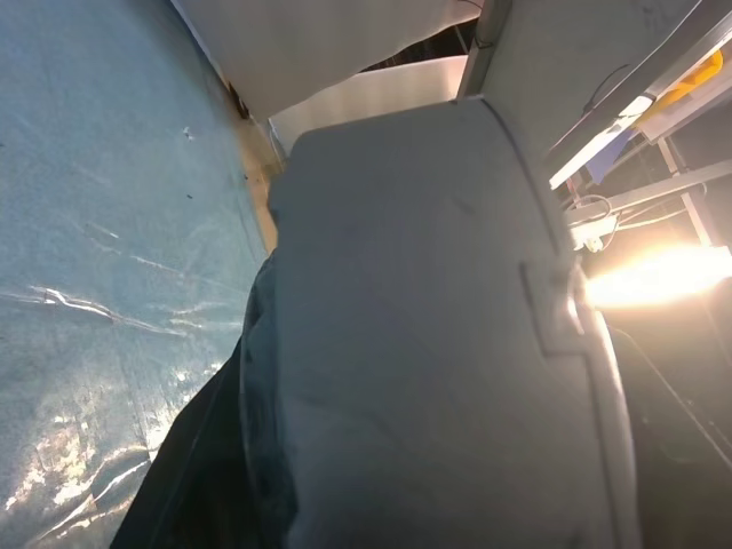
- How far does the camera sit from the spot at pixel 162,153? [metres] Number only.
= 0.332
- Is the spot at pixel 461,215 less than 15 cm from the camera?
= Yep
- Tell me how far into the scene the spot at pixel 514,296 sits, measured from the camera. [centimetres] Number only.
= 6.1
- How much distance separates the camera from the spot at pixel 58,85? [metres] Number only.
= 0.226
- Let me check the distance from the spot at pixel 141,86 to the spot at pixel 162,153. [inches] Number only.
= 2.4
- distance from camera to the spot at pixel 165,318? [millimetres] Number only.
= 247
